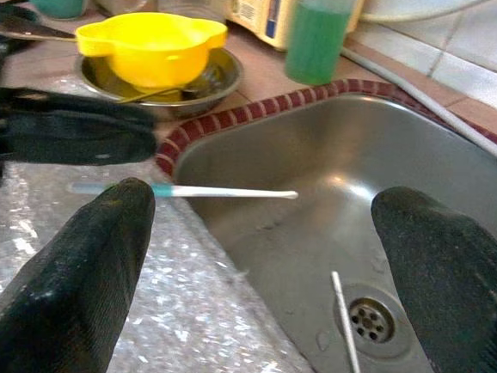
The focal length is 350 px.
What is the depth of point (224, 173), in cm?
36.8
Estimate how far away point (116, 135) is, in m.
0.155
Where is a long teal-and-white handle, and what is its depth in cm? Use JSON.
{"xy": [162, 190], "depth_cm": 22.2}
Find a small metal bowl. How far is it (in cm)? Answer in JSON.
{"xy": [224, 68], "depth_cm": 36.0}
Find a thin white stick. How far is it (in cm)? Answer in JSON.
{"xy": [337, 284], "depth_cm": 39.1}
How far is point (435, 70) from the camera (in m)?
0.450
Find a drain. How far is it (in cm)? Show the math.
Position in the image: (371, 317)
Opposite edges: (371, 299), (371, 341)
Size in the image = 341 - 299 = 42 px
True size ≈ 4.4 cm
Distance from the camera = focal length * true size / size in the image = 350 * 4.4 / 42 = 36.7 cm
